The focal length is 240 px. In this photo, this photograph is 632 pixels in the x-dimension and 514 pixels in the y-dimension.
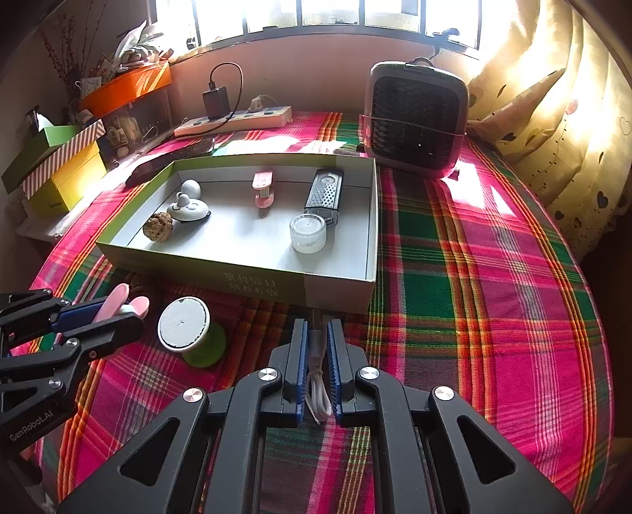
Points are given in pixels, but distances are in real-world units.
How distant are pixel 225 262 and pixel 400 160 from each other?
225mm

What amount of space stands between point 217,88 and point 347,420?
54.4cm

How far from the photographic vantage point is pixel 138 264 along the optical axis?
163 millimetres

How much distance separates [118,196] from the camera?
0.288 metres

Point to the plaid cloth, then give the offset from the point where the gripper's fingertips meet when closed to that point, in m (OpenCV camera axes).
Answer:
(494, 277), offset (0.149, -0.026, 0.033)

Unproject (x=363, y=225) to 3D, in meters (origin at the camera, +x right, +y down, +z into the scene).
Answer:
(0.042, -0.034, 0.201)

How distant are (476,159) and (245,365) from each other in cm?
44.1

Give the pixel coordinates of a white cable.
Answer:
[318, 395]

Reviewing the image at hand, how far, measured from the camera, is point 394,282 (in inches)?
6.52

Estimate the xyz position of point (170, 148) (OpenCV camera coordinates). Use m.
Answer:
(-0.297, -0.240, 0.397)

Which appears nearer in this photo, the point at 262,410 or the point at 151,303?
the point at 262,410

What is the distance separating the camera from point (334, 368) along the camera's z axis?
0.084 metres

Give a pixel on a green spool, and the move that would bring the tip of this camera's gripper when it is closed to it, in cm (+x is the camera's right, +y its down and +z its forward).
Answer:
(190, 328), offset (-6.7, -0.3, -1.5)

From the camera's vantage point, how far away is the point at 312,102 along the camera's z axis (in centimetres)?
49.0

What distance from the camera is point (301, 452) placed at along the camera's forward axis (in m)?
0.099

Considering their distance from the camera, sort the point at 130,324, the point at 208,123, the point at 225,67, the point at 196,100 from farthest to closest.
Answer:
the point at 196,100
the point at 225,67
the point at 208,123
the point at 130,324

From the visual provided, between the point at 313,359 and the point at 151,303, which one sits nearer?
the point at 313,359

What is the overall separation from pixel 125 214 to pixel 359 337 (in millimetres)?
247

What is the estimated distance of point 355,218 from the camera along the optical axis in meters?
0.207

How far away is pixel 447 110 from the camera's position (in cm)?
18.4
